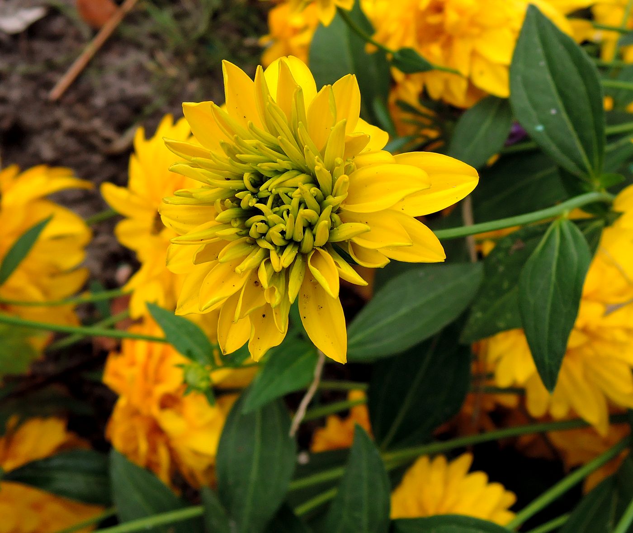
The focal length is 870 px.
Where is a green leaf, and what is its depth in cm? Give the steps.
Position in the image: (552, 295)
Edges: (547, 389), (564, 218)
Apparent size = sqrt((564 - 547)^2 + (389 - 218)^2) = 172 px
Actual size: about 5.0 cm
Distance from the camera = focal length * actual size / apparent size = 870 * 5.0 / 172 = 25.3 cm
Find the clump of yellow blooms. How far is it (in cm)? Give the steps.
Position in the image: (295, 204)
Edges: (176, 310), (386, 135)
Apparent size = sqrt((386 - 176)^2 + (310 - 135)^2) = 273 px
Actual size: about 6.7 cm
Distance from the camera = focal length * actual size / apparent size = 870 * 6.7 / 273 = 21.4 cm
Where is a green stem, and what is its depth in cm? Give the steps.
Position in the image: (524, 217)
Edges: (438, 237), (611, 195)
Apparent size = sqrt((611 - 438)^2 + (237 - 195)^2) = 178 px
Actual size: about 5.1 cm
Distance from the camera = focal length * actual size / apparent size = 870 * 5.1 / 178 = 24.9 cm
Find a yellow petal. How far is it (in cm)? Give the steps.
Position in the image: (383, 186)
Edges: (345, 199), (426, 174)
Apparent size = sqrt((426 - 345)^2 + (199 - 174)^2) = 85 px
Actual size: about 2.0 cm
Distance from the camera = focal length * actual size / apparent size = 870 * 2.0 / 85 = 20.5 cm
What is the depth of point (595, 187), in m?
0.271
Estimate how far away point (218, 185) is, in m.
0.213
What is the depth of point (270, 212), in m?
0.210
